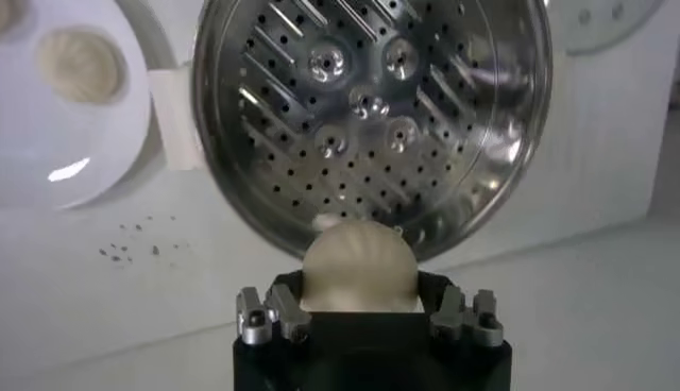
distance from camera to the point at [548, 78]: 296 mm
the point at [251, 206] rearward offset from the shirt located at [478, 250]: not in the image
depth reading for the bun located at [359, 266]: 216 mm
